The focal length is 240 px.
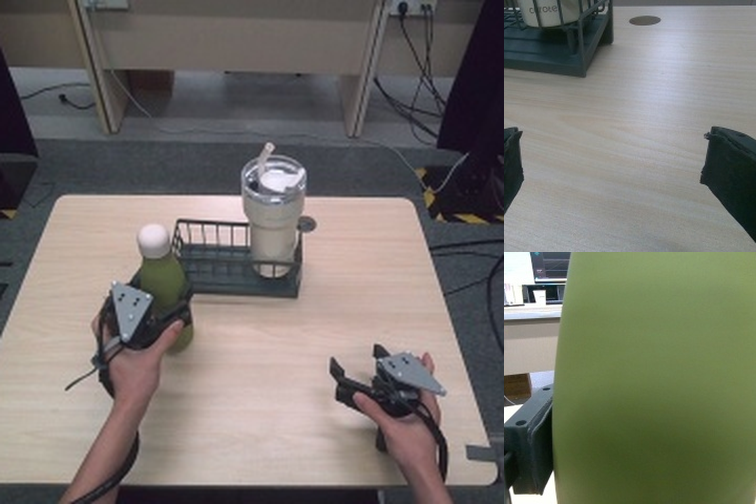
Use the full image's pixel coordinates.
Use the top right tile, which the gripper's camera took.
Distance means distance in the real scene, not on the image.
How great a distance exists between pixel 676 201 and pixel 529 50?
244 millimetres

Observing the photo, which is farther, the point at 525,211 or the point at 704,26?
the point at 704,26

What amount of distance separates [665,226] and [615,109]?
0.386 feet

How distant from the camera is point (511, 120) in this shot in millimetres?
212

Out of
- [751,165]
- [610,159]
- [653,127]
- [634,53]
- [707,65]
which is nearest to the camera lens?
[751,165]

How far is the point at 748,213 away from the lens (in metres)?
0.082

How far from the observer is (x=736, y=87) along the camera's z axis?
261 millimetres

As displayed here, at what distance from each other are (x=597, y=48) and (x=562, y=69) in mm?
86

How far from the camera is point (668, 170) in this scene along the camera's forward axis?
0.579ft

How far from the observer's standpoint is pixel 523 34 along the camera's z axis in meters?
0.302

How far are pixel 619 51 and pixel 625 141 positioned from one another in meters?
0.173

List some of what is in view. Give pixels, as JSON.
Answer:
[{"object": "wire rack", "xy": [523, 40]}]

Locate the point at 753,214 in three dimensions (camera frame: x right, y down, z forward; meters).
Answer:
(0.037, 0.027, 0.081)

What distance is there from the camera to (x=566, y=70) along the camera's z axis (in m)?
0.270

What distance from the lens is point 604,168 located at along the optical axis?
175 millimetres

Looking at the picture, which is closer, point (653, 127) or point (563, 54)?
point (653, 127)

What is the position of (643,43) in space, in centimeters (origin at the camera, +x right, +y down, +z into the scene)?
(1.8, -11.6, 34.6)

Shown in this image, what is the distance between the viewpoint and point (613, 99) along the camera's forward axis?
0.790ft
